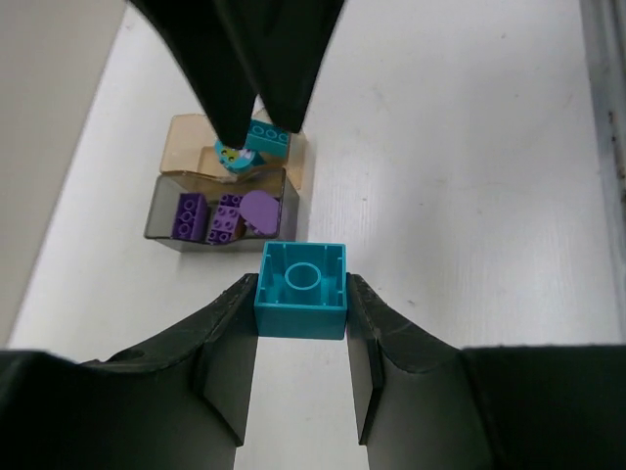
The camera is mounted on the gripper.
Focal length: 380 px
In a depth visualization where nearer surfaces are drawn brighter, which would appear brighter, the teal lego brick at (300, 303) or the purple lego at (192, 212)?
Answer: the teal lego brick
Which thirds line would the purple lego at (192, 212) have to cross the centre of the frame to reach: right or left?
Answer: right
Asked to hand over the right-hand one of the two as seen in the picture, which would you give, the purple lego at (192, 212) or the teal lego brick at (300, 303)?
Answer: the teal lego brick
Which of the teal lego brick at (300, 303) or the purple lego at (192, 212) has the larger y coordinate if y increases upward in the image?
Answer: the purple lego
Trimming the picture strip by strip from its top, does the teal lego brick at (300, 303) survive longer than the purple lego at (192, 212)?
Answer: yes
